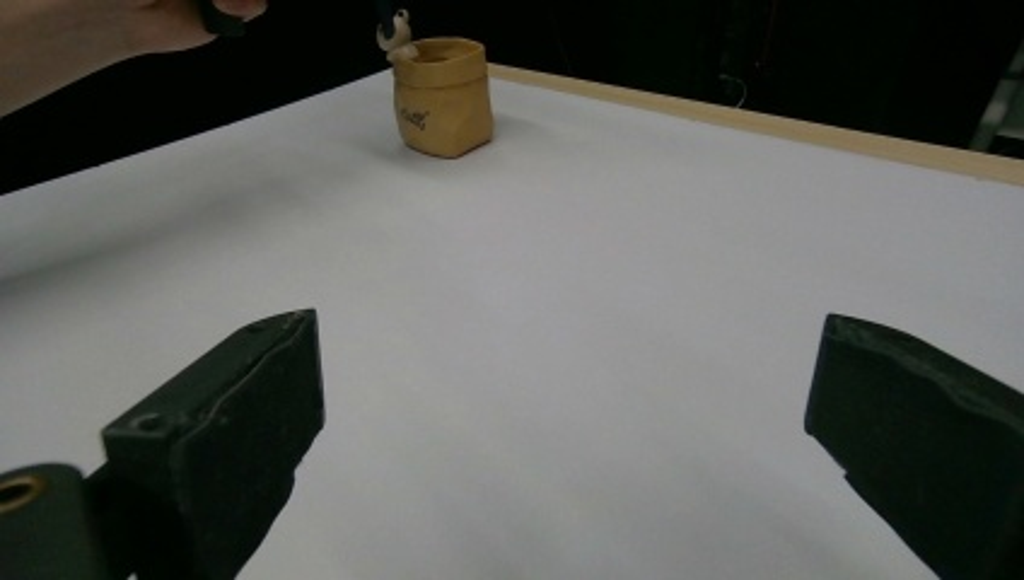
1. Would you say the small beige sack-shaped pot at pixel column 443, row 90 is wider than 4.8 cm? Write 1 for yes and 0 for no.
1
